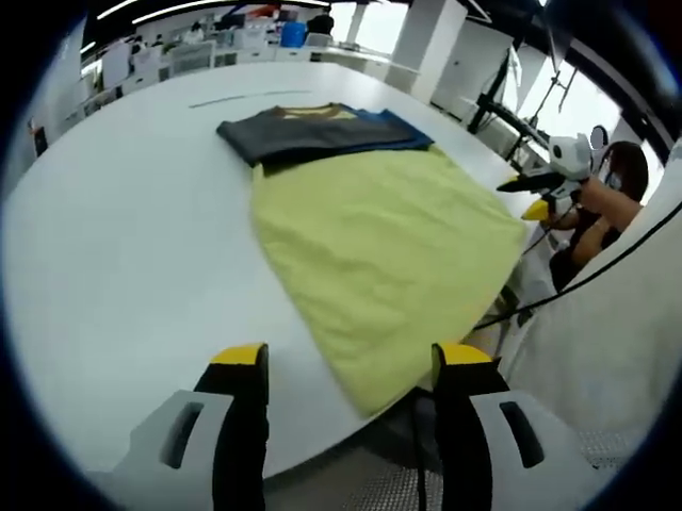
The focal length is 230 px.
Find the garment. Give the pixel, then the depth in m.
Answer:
[384, 250], 0.198 m

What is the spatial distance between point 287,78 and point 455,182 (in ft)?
1.994

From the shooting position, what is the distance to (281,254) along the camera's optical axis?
17.1cm

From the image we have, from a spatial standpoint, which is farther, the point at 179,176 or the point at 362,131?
the point at 362,131

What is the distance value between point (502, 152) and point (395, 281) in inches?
88.31

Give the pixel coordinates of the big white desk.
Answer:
[128, 234]

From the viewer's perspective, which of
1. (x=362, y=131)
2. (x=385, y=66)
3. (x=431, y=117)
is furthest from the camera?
(x=385, y=66)

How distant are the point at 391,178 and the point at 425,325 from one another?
0.185 metres

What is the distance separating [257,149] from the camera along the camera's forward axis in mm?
225

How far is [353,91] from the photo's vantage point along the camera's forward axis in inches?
21.14

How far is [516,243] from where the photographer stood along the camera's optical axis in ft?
0.868

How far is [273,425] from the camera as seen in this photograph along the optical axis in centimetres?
10.0

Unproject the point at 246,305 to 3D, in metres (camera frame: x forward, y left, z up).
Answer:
(0.143, 0.072, -0.037)

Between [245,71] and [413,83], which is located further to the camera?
[413,83]

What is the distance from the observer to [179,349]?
0.109m

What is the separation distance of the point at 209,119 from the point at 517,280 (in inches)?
40.47

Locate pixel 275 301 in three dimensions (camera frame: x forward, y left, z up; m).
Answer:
(0.150, 0.052, -0.036)

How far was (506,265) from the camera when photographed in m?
0.230

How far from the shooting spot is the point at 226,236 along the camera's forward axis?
0.170 meters
